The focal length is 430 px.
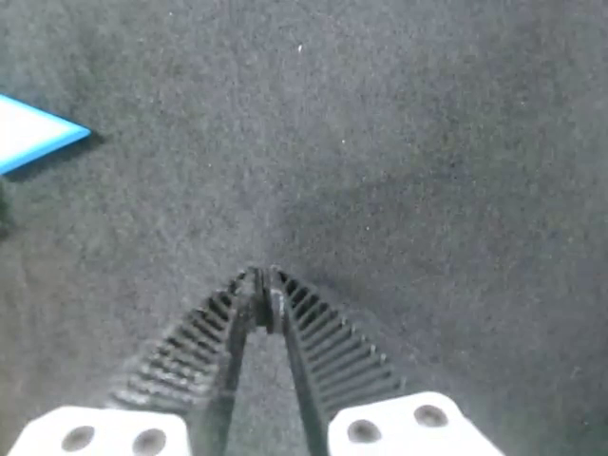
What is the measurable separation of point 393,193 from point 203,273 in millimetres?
66

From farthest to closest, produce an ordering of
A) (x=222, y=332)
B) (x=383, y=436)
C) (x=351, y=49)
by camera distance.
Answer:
(x=351, y=49) → (x=222, y=332) → (x=383, y=436)

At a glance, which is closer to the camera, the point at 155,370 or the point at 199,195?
the point at 155,370

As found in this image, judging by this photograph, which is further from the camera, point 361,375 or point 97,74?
point 97,74

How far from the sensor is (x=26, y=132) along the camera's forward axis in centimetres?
12.9

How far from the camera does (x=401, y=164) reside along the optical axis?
13.5 cm

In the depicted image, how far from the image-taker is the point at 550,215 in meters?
0.135

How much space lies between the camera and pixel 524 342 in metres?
0.137

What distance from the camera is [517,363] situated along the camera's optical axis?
5.41 inches

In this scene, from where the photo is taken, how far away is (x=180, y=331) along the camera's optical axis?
3.90 inches

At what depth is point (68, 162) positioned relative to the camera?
0.454 feet

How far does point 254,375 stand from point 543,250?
10.0cm

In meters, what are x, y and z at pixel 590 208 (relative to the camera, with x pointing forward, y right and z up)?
(0.134, 0.090, 0.004)

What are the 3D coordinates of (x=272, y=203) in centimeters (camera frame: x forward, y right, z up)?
(13.7, -0.8, 0.6)

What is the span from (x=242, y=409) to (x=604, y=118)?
146 mm

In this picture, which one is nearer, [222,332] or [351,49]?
[222,332]

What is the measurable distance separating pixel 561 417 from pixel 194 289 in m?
0.125

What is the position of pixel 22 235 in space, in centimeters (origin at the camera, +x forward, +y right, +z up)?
(14.0, -8.9, -0.4)

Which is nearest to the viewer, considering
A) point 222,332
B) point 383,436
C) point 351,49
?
point 383,436

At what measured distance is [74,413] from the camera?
7.4cm

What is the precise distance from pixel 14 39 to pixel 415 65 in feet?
0.416

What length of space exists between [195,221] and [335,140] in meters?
0.052

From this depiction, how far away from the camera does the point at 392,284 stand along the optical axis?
0.450ft
